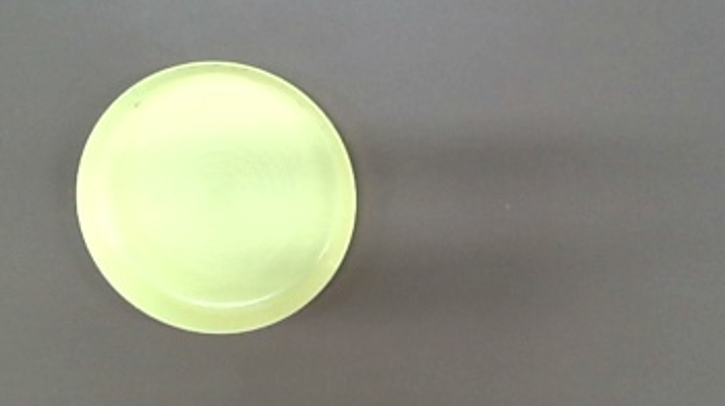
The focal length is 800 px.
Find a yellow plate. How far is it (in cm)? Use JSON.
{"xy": [218, 195], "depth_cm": 54.7}
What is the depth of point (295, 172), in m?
0.544
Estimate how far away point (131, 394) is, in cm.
57.2
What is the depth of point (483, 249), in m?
0.558
